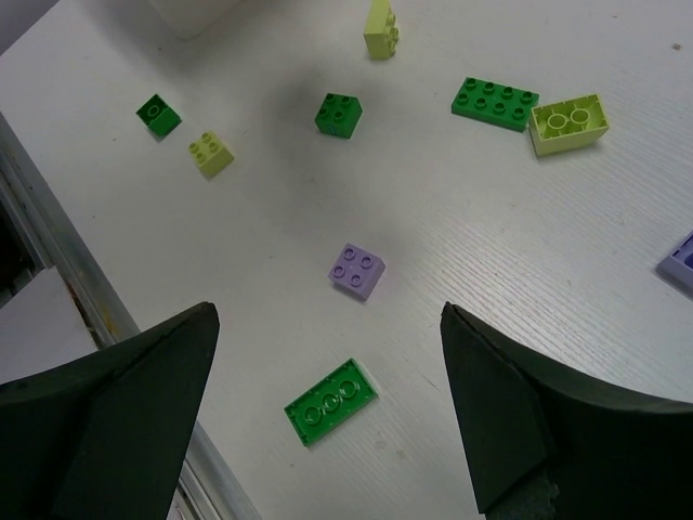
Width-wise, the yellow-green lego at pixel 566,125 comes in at 0.036 m.
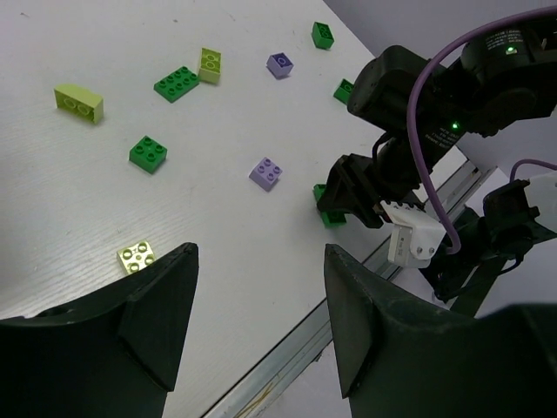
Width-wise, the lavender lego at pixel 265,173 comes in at 0.032 m.
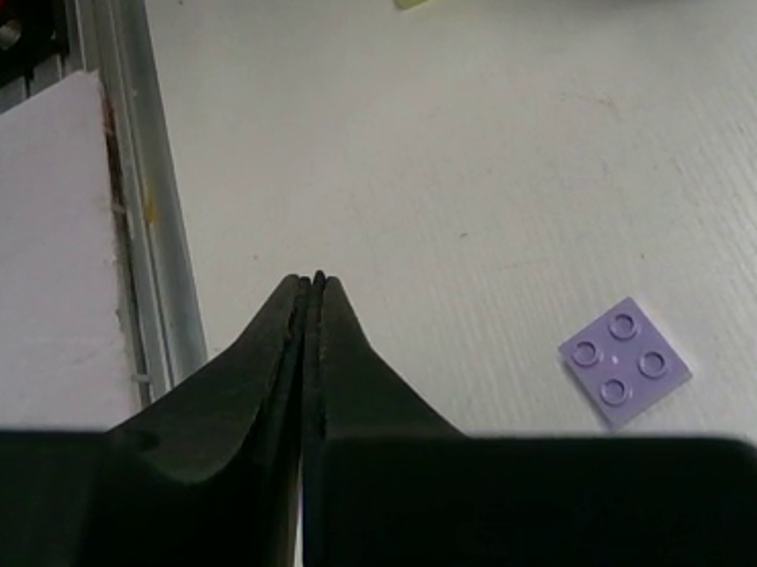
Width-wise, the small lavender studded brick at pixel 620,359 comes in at 0.032 m.
